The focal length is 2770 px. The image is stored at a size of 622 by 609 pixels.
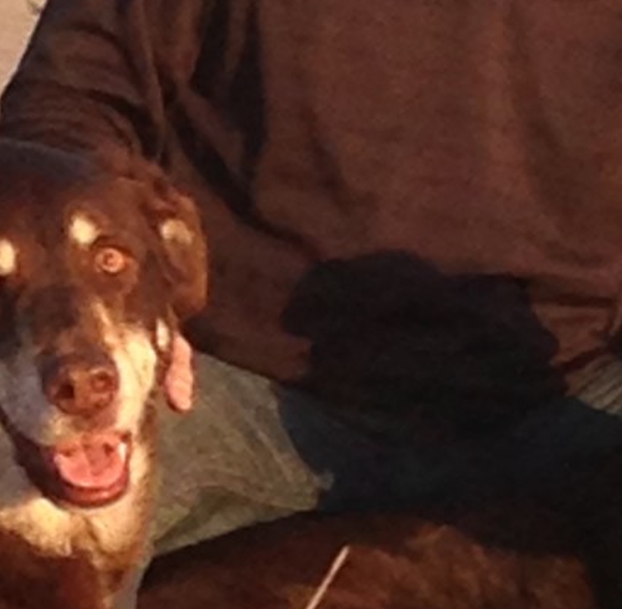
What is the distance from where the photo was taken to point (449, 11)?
5029 millimetres

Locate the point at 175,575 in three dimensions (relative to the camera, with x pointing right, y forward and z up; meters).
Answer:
(-0.24, 4.87, -0.47)

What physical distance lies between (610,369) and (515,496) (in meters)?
0.34

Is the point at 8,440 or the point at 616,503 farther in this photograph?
the point at 616,503

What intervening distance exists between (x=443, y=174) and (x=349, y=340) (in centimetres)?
36

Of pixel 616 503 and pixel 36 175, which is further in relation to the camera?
pixel 616 503

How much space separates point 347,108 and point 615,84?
50 centimetres

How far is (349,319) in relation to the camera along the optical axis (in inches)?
202

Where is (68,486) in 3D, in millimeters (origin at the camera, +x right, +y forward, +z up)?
(-341, 3907, -255)

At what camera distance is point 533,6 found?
5.04 m

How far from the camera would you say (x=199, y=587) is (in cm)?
482

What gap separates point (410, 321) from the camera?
5.14 m

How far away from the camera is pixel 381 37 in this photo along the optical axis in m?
5.02

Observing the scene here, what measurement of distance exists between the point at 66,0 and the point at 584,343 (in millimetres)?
1199

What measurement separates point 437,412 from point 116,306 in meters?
1.37

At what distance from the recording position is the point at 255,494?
5.21m

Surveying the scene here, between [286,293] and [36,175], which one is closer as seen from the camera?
[36,175]

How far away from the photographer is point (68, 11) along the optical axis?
16.3 ft

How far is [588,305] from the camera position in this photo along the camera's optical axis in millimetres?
5290

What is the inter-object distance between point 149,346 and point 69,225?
24 centimetres

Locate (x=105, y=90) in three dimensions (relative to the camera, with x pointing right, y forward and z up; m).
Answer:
(-0.37, 4.96, 0.38)
